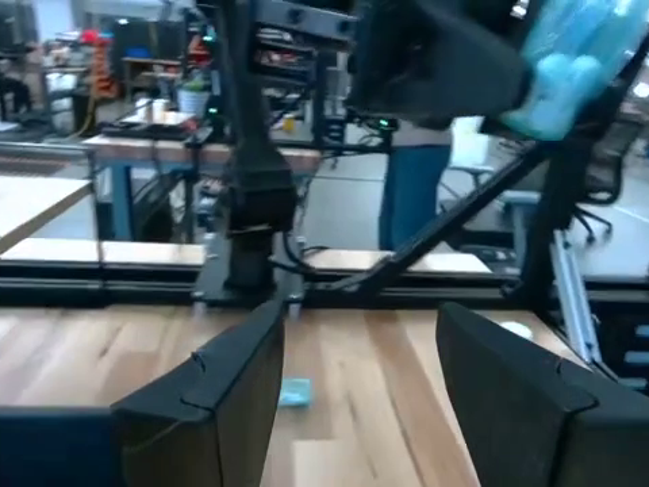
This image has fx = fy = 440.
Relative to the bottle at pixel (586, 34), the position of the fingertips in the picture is lower.
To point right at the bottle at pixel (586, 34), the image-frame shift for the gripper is up.
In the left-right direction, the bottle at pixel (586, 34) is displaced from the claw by 0.088 metres right.
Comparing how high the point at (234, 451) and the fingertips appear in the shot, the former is lower.
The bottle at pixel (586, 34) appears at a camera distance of 0.165 metres.
